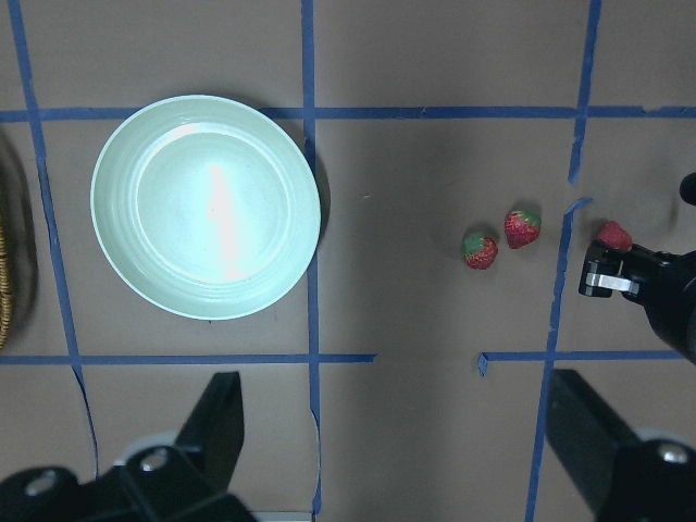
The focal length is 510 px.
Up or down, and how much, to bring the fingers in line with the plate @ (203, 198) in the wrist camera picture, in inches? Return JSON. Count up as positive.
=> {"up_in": 1.2}
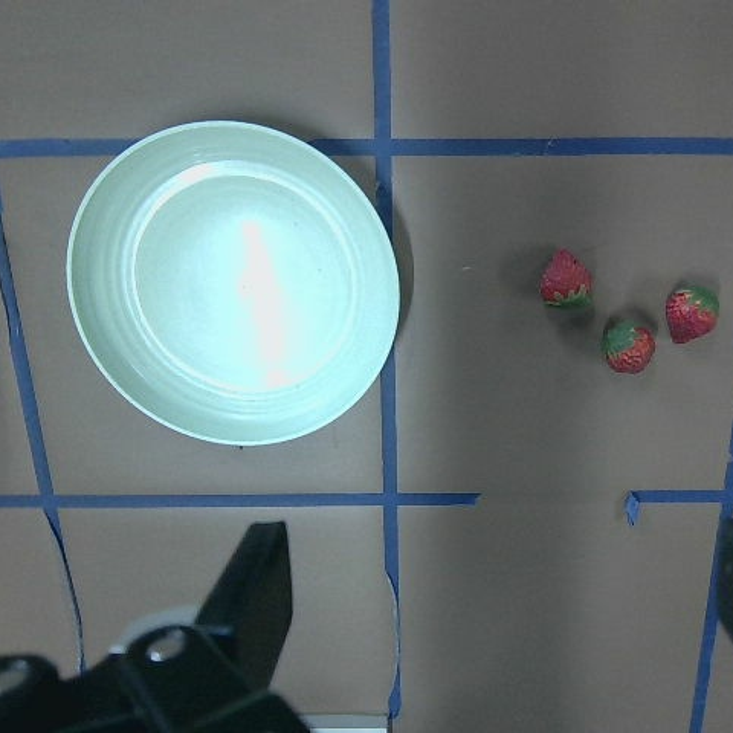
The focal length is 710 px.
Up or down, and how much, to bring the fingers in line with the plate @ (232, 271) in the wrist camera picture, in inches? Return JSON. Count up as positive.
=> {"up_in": 1.4}
